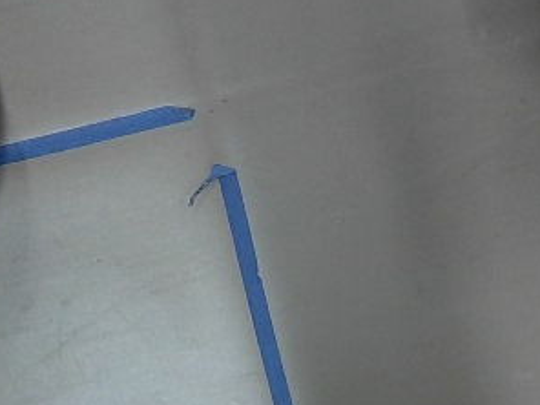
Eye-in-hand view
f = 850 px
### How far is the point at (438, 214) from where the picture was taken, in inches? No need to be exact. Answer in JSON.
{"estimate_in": 17}

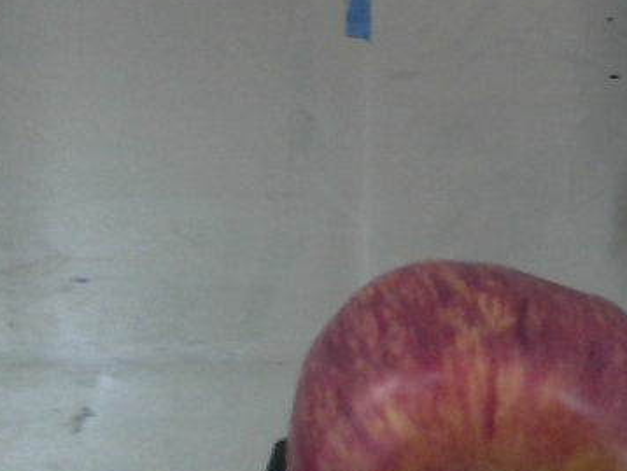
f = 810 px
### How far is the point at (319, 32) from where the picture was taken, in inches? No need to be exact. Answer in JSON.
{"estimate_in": 13}

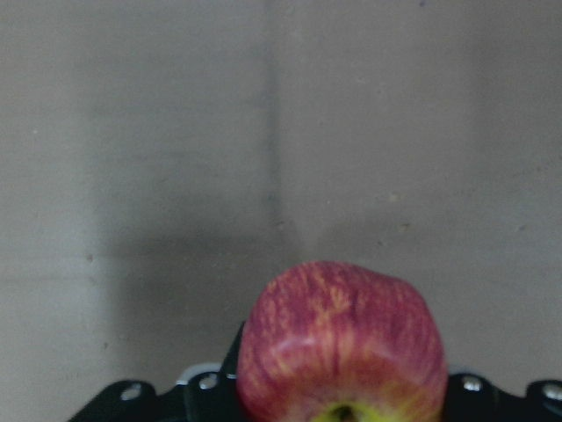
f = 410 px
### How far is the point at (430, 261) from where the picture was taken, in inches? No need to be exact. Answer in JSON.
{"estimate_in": 7}

